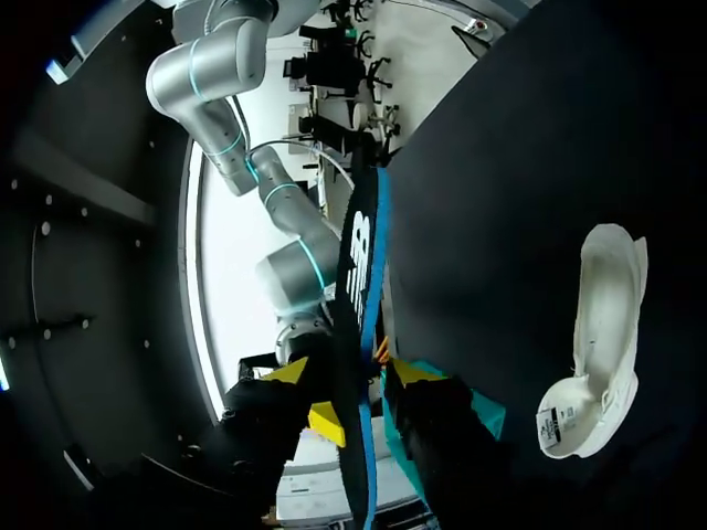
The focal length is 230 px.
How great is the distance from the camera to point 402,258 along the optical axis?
749mm

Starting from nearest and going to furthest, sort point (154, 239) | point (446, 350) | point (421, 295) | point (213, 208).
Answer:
point (446, 350) → point (421, 295) → point (154, 239) → point (213, 208)

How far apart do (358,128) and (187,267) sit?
257.0 cm

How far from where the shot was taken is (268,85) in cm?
294.8

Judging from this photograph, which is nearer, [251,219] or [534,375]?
[534,375]

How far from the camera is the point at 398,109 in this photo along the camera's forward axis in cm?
199.4

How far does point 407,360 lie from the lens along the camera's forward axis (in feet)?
2.53

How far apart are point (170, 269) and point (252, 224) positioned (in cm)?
129.9

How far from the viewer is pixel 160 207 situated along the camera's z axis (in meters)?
2.31

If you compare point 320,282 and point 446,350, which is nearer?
point 320,282

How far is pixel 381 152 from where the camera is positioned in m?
2.26

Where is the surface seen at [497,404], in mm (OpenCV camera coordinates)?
(287, 263, 335)

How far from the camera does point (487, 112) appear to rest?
291mm

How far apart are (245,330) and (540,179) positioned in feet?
10.69

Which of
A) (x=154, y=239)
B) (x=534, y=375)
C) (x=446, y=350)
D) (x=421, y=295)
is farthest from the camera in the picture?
(x=154, y=239)

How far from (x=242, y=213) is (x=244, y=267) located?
744 mm

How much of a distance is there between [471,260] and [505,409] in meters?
0.31

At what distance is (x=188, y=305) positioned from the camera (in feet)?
7.85

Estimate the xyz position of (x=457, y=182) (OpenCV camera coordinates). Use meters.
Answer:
(0.223, -0.185, 0.430)

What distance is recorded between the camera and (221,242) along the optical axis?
111.17 inches

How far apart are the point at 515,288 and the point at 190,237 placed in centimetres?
323.4

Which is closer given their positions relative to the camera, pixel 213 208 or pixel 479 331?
pixel 479 331

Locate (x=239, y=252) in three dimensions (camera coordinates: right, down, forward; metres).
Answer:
(-1.500, -0.245, 2.867)
